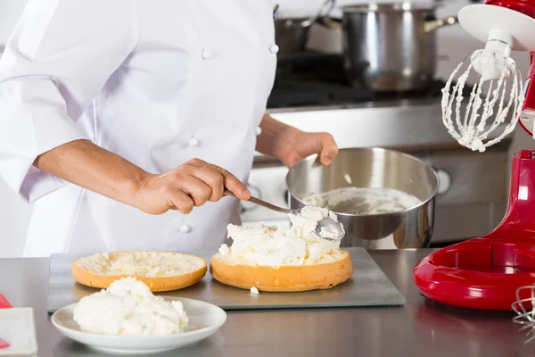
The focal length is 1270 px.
Input: i need the depth for the white plate seen at (146,344)
Answer in m.
Output: 1.45
Input: How far away does pixel (406,224) sit from the point where this was shot (m)?
Output: 1.89
Input: Of the two, the metal tray and the stainless steel mixing bowl, which is closest to the camera?
Output: metal tray
Input: Find the depth of pixel (490,250). Answer in m.
Output: 1.73
Input: Pixel (163,66) and the white plate seen at (146,344): distance (m)?
Output: 0.64
